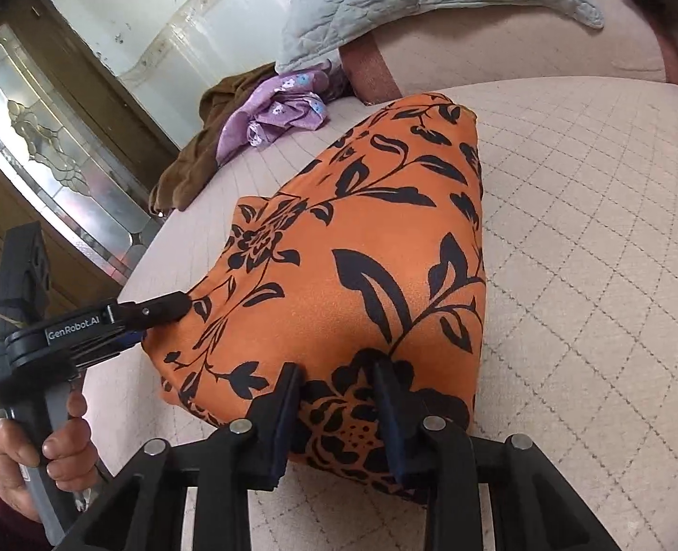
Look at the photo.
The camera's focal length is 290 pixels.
the point at (215, 176)/the point at (411, 248) farther from lens = point at (215, 176)
the point at (358, 258) / the point at (518, 359) distance (millimetres) = 102
the point at (435, 268) z-depth (millimetres) = 128
the point at (227, 437) vs the point at (358, 258) nearer = point at (227, 437)
the point at (227, 437) distance from the point at (215, 176) (millimetres) = 688
the point at (518, 359) observed depth (millimetres) = 131
camera depth of the point at (354, 336) (millimetres) = 121
